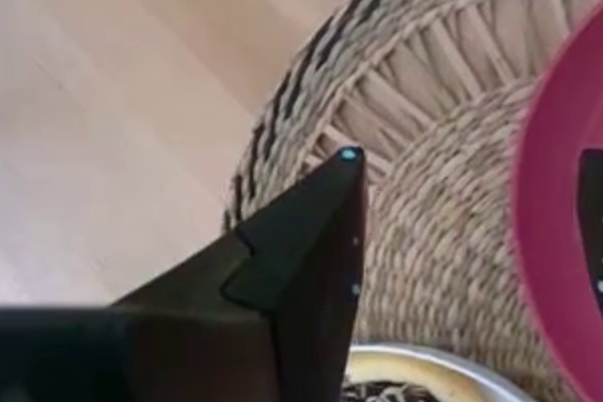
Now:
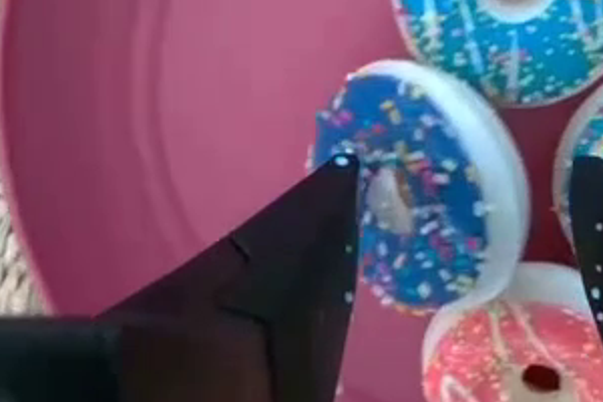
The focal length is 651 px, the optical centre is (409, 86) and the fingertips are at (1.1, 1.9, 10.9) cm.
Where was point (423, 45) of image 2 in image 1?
out of view
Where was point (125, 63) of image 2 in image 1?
[594, 111]
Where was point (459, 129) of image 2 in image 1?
out of view
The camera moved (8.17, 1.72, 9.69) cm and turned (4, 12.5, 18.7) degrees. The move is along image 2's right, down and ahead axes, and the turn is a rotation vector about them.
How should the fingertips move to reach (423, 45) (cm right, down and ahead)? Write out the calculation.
In image 1: out of view, so can't triangulate
Depth by eye: about 12.4 cm
Right of the camera = (x - centre x) * depth / focal length = (423 - 409) * 12.4 / 651 = 0.3 cm
Down from the camera = (y - centre y) * depth / focal length = (45 - 86) * 12.4 / 651 = -0.8 cm
From the fingertips = (right, down, depth) - fingertips = (0.3, -0.8, 12.4) - (1.1, 1.9, 10.9) = (-0.8, -2.7, 1.5) cm
Between the fingers? no
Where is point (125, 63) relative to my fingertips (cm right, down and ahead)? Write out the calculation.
In image 1: (594, 111)
Lens distortion: small
Without the rotation = (594, 111) rotated by (-4, -12.5, -18.7) degrees = (455, 118)
Parallax in x = 455 - 125 = 330 px
Pixels from centre = 455 - 409 = 46 px
Depth = (focal length * move right - pixels from centre * move ahead) / parallax = (651 * 8.17 - 46 * 9.69) / 330 = (5318.67 - 445.74) / 330 = 4872.93 / 330 = 14.8 cm
Right of the camera = (x - centre x) * depth / focal length = (125 - 409) * 14.8 / 651 = -6.5 cm
Down from the camera = (y - centre y) * depth / focal length = (63 - 86) * 14.8 / 651 = -0.5 cm
From the fingertips = (right, down, depth) - fingertips = (-6.5, -0.5, 14.8) - (1.1, 1.9, 10.9) = (-7.6, -2.4, 3.9) cm
Between the fingers? no
